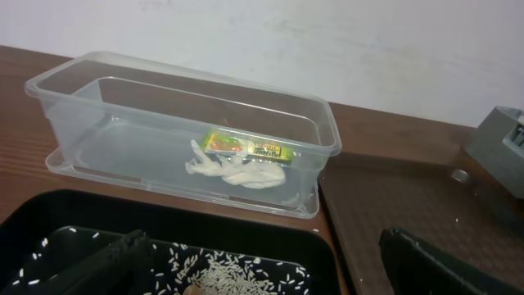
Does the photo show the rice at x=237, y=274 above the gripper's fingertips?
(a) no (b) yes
(a)
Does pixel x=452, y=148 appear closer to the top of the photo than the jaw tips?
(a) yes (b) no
(a)
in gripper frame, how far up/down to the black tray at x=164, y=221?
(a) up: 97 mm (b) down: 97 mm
(b)
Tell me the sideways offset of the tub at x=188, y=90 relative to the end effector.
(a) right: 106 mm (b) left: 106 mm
(b)
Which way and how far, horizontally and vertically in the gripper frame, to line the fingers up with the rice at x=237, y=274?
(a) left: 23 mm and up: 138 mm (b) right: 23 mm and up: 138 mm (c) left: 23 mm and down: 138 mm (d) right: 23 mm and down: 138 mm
(c)
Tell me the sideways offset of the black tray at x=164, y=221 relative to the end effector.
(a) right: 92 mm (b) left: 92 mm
(b)
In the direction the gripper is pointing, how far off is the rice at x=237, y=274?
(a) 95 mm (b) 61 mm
(a)
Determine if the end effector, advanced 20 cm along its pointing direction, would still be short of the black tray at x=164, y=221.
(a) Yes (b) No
(b)
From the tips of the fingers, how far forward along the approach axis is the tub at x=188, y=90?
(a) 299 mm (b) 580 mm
(a)
